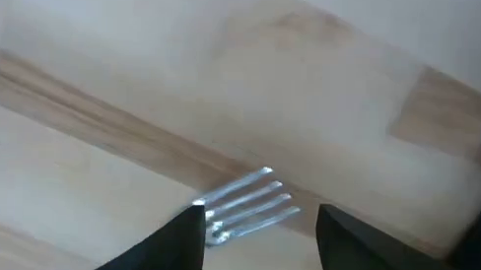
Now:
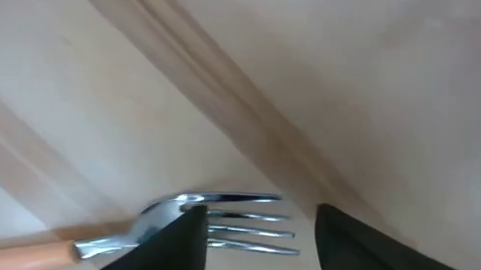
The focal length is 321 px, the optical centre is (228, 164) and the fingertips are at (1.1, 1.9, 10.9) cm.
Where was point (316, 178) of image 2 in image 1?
[218, 169]
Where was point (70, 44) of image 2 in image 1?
[0, 144]
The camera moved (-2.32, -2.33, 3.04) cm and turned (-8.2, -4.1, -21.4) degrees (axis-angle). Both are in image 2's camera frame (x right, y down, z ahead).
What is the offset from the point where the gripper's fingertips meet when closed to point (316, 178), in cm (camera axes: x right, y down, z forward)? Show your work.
In image 1: (218, 169)
Lens distortion: small
Without the rotation = (218, 169) rotated by (8.2, 4.1, 21.4) degrees = (248, 124)
Disparity in x = 248 - 316 = -68 px
Pixels from centre = 248 - 228 = 20 px
Depth = (focal length · move right - pixels from centre · move ahead) / disparity = (321 · (-2.32) - 20 · 3.04) / (-68) = (-744.72 - 60.8) / (-68) = -805.52 / (-68) = 11.8 cm
Right of the camera = (x - centre x) · depth / focal length = (316 - 228) · 11.8 / 321 = 3.2 cm
Down from the camera = (y - centre y) · depth / focal length = (178 - 164) · 11.8 / 321 = 0.5 cm
From the fingertips = (right, down, depth) - fingertips = (3.2, 0.5, 11.8) - (1.1, 1.9, 10.9) = (2.1, -1.4, 0.9) cm
Would the fingertips close on that exact spot? maybe
